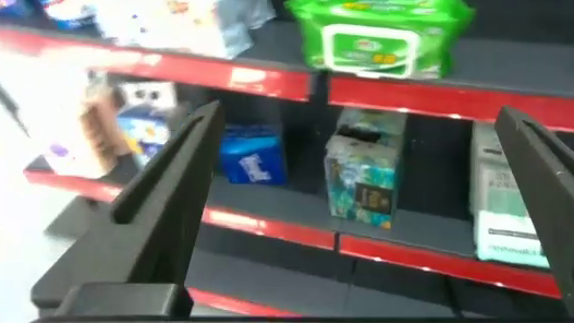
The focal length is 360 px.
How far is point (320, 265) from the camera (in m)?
1.08
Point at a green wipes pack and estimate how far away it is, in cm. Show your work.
Location: (377, 31)
Opposite edges: (301, 32), (458, 36)
Size in the image = √((458 - 301)² + (36 - 32)²) = 157 px
Real size ≈ 19.3 cm
Depth = focal length × real size / size in the image = 360 × 19.3 / 157 = 44.3 cm
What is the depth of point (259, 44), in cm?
56.3
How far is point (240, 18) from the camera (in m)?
0.53
